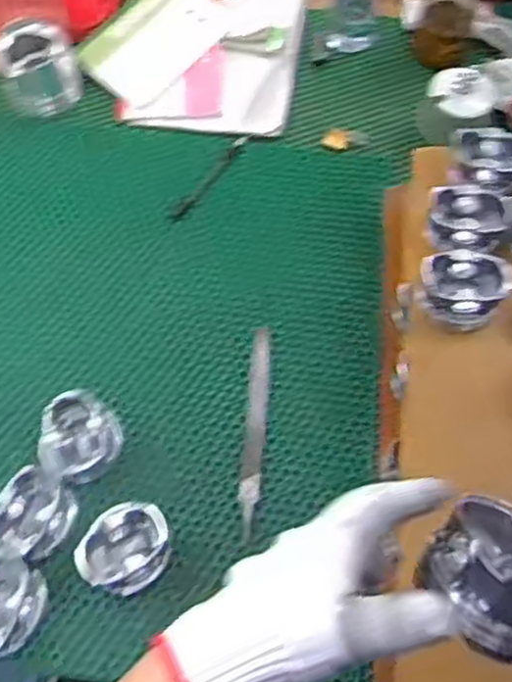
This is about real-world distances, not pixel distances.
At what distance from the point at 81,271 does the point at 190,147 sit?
0.219 meters

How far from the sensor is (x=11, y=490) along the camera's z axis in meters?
0.743

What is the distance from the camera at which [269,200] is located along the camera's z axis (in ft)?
3.055

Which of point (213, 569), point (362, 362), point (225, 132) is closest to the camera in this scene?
point (213, 569)

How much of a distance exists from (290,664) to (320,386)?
1.598 ft

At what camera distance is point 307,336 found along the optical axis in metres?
0.851

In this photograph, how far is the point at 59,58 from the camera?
0.947 metres

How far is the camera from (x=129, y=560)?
0.724 meters

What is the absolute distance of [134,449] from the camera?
0.804 m

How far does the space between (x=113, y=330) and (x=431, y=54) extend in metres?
0.628

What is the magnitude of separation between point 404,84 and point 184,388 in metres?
0.502

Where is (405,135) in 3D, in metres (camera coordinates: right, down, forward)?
(0.197, -0.270, 0.946)

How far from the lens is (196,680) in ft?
1.155

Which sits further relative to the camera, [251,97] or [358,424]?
[251,97]

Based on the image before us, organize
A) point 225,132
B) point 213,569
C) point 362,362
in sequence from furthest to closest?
point 225,132 > point 362,362 > point 213,569

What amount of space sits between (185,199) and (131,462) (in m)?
0.337

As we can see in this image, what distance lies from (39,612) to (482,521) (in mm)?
458

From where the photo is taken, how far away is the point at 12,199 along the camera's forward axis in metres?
0.935

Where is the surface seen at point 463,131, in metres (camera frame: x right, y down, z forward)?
(0.232, -0.234, 0.802)

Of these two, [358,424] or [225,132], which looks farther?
[225,132]

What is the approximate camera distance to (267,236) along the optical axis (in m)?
0.914

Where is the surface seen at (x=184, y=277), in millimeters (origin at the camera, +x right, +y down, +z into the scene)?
(-86, -77, 892)

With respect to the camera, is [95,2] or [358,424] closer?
[358,424]
